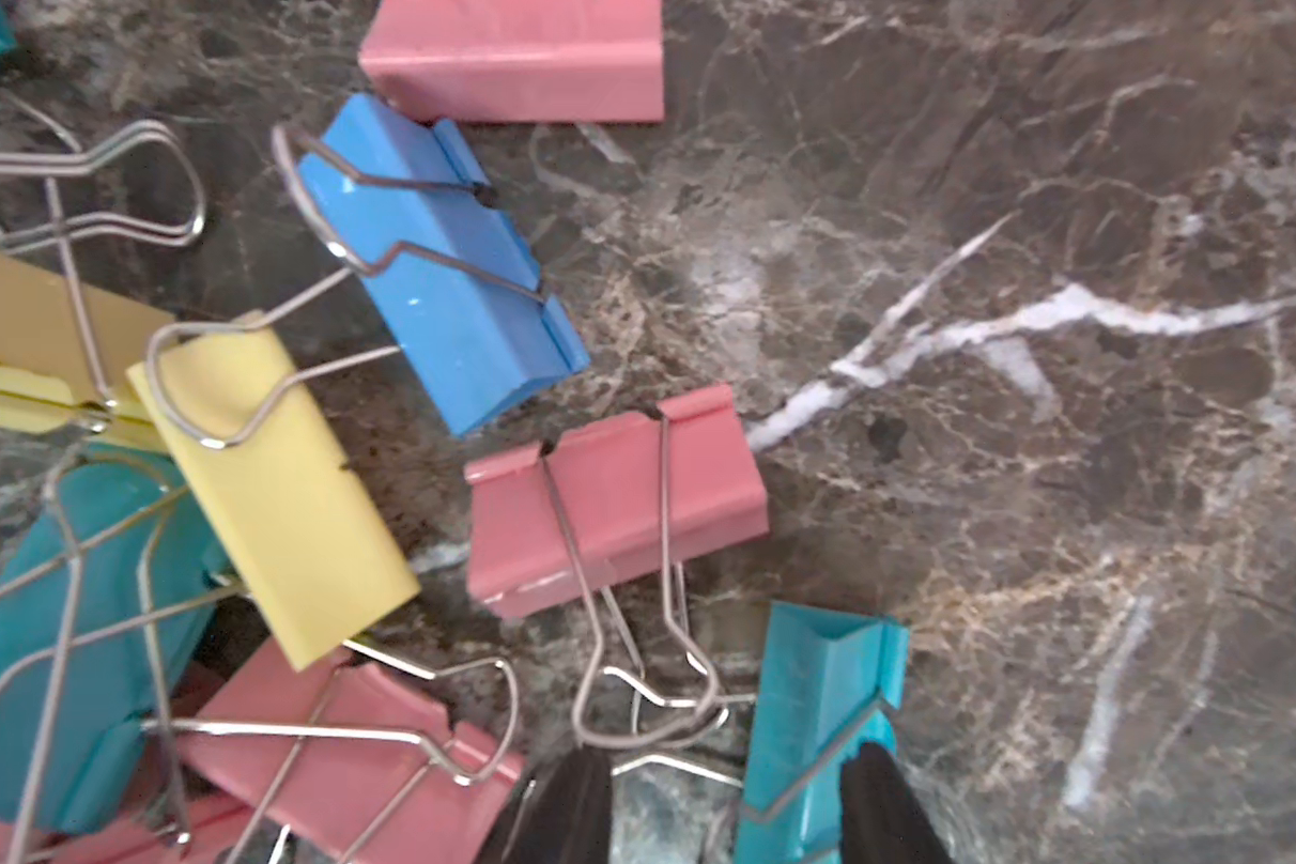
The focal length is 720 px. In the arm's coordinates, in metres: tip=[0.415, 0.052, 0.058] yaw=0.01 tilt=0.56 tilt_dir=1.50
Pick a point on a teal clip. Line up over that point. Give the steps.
Teal clip: at (813, 771)
Going straight down, the gripper lands at: (708, 681)
Error right in the picture ≈ 0.017 m
Error up in the picture ≈ -0.009 m
Picture right, in the arm's axes = (cos(yaw), sin(yaw)) = (cos(0.01), sin(0.01)) = (1.000, 0.010)
Picture up, in the arm's axes = (-sin(yaw), cos(yaw)) = (-0.010, 1.000)
Move = error right × picture right + error up × picture up = 0.017 × (1.000, 0.010) + (-0.009) × (-0.010, 1.000) = (0.017, -0.009) m
Target = tip + move = (0.415, 0.052) + (0.017, -0.009) = (0.432, 0.043) m
Length of the move = √(0.017² + (-0.009)²) = 0.019 m
Lined up before the move (within 0.02 m)? 0.019 < 0.02, so yes
